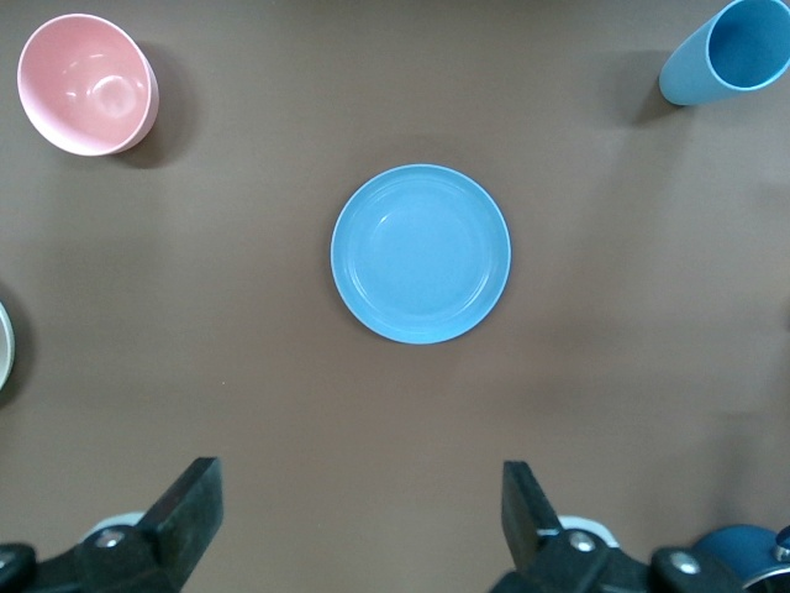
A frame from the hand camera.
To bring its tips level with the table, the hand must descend 399 mm.
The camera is 553 mm above the table.
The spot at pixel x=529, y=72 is 0 mm above the table.
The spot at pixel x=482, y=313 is 17 mm above the table.
